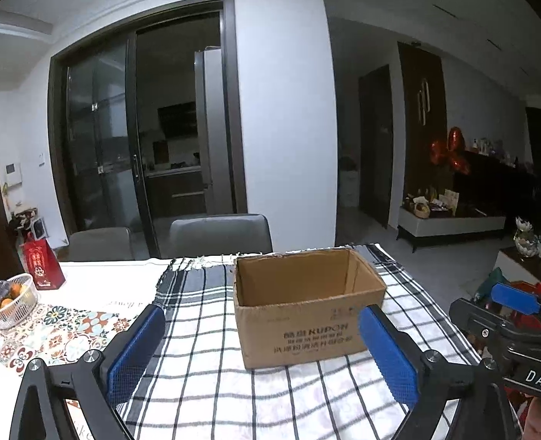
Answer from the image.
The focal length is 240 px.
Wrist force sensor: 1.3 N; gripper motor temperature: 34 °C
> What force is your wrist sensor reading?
My wrist force sensor is reading 1.3 N.
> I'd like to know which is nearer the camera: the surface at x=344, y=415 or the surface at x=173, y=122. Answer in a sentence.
Of the surface at x=344, y=415 and the surface at x=173, y=122, the shallower in depth is the surface at x=344, y=415.
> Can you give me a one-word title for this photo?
Tabletop
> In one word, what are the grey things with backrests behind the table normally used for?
Sitting
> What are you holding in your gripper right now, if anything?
Nothing, it's empty
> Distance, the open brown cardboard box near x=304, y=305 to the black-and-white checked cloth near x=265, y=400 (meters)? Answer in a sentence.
The actual distance between the open brown cardboard box near x=304, y=305 and the black-and-white checked cloth near x=265, y=400 is close to 0.17 m.
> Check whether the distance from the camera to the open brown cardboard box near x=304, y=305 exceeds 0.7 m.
no
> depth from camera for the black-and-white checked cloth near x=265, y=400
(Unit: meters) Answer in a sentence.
The camera is separated from the black-and-white checked cloth near x=265, y=400 by 0.29 m.
